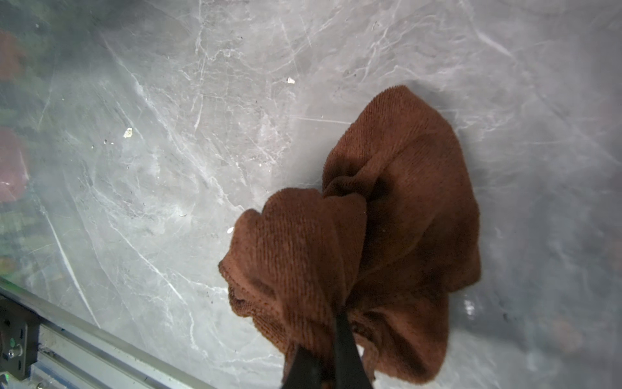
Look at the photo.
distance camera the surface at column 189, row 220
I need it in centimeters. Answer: 18.7 centimeters
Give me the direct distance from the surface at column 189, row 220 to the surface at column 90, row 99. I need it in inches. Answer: 7.1 inches
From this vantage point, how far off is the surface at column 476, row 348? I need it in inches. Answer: 4.7 inches
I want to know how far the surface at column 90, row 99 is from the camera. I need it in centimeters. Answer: 23.2 centimeters
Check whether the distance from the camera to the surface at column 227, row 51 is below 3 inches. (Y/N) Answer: N
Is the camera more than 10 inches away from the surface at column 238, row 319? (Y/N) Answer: N
